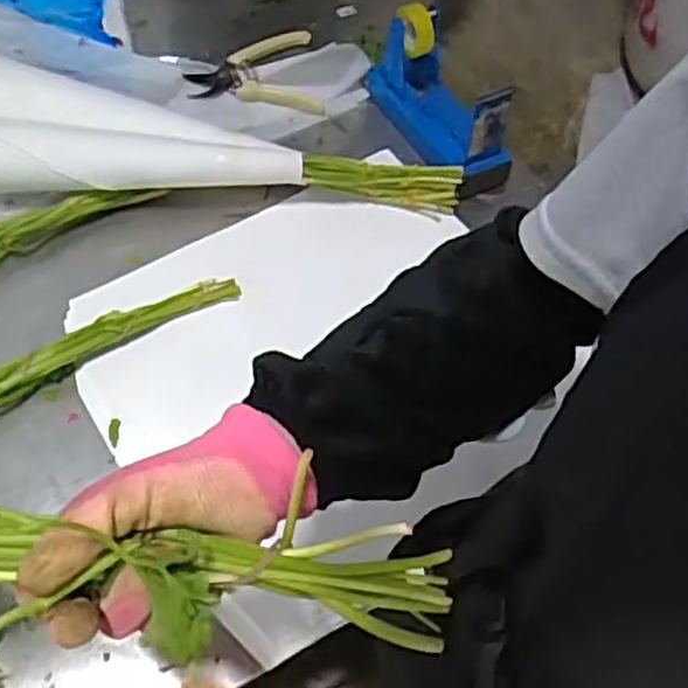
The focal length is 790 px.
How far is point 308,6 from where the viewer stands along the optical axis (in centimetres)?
106.3

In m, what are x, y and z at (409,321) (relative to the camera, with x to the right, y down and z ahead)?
(0.032, -0.012, 0.403)

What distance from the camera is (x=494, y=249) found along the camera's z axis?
42.2cm

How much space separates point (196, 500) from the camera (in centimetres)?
34.3

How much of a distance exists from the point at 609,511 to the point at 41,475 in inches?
19.57

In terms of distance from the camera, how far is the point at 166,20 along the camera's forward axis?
1017 millimetres

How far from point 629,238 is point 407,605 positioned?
187 mm

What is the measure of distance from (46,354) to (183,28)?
55.9 centimetres

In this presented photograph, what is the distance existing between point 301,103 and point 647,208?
0.648 meters

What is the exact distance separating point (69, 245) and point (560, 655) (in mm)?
618

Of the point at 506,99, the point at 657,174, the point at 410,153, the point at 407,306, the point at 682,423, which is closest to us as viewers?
the point at 682,423

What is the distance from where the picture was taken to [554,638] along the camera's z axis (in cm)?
35.2

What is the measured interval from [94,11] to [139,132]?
0.351m

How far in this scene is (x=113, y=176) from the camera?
770 millimetres

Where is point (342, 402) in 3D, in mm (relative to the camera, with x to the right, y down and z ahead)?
(-1, 27, 380)

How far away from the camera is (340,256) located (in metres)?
0.833

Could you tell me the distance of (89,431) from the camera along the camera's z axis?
2.236ft

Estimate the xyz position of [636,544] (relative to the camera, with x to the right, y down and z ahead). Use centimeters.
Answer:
(10.4, 7.2, 30.4)

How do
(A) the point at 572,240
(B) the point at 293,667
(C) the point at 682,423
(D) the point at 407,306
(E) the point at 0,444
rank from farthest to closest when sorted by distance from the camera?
(E) the point at 0,444 > (B) the point at 293,667 > (D) the point at 407,306 > (A) the point at 572,240 > (C) the point at 682,423

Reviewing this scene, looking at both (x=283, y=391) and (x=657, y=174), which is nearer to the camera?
(x=657, y=174)

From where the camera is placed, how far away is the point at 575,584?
0.334 metres

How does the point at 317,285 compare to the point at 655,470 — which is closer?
the point at 655,470

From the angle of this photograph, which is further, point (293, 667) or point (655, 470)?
point (293, 667)
